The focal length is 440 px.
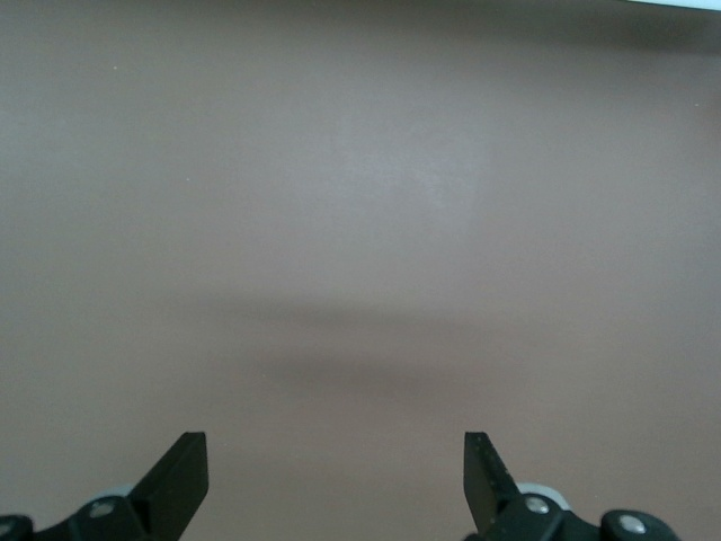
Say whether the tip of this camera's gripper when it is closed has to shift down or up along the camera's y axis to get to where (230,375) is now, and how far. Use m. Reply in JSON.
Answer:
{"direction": "down", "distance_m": 0.078}

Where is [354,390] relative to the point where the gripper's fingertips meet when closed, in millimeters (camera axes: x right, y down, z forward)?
(-3, 97, 442)

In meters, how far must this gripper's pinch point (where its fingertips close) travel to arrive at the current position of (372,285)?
0.429

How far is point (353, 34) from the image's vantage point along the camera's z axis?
0.555 m

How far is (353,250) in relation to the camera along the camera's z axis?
587mm

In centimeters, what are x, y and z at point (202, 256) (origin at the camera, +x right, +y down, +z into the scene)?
(-22.0, -2.6, 59.3)

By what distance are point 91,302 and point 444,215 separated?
19.63 inches

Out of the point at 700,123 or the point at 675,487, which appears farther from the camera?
the point at 675,487

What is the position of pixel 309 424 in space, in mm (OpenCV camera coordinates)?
(-77, 209, 612)

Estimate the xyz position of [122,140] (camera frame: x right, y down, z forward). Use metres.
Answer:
(-0.322, -0.180, 0.578)

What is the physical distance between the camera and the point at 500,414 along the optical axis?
1.984ft

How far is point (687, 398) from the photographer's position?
59.6cm

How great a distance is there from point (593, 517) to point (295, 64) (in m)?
0.746

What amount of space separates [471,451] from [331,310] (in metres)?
0.458

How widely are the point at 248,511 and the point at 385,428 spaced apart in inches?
9.25

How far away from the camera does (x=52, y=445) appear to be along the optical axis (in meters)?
0.623

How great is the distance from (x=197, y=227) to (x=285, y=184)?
133 mm

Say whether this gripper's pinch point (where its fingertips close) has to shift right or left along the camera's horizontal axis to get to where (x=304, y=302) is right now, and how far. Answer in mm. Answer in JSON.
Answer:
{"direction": "left", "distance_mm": 70}

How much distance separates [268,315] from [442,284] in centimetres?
24.0

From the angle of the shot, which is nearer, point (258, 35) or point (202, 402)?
point (258, 35)

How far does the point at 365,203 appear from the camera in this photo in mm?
580

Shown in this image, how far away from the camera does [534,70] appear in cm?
55.4

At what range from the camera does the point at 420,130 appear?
1.860 feet

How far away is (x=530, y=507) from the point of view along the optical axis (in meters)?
0.103
